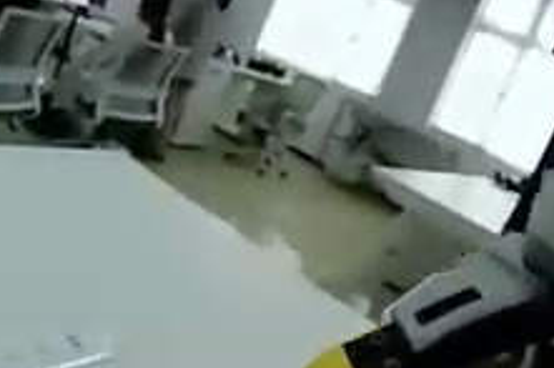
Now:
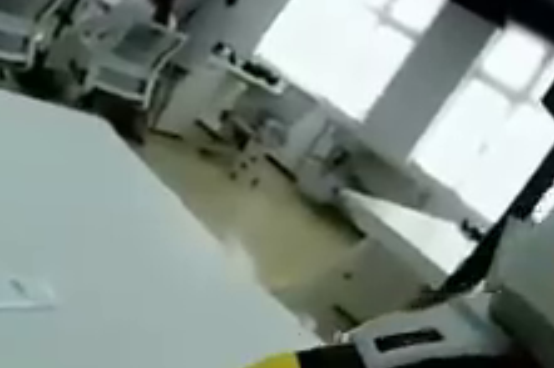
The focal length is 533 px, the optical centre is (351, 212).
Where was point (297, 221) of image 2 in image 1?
[332, 206]
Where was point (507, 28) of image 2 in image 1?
out of view
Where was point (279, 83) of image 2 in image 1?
[287, 74]
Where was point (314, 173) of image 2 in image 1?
[339, 154]
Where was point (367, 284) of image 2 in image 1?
[413, 257]
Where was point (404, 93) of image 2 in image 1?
[412, 59]
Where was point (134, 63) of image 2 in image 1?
[140, 86]
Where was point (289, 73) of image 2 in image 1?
[295, 62]
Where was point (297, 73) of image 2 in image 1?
[302, 61]
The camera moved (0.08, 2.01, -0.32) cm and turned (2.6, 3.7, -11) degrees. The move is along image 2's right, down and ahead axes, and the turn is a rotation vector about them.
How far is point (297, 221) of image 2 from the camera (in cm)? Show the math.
In image 1: (332, 206)
Lens distortion: small
Without the rotation = (332, 206) rotated by (-2.6, -3.7, 11) degrees = (297, 223)
Shift in y = 223 - 221 = 2 px, too small to triangulate
Depth by eye ≈ 452.9 cm
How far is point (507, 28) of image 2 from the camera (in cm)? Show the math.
In image 1: out of view, so can't triangulate
Depth by eye ≈ 487.6 cm
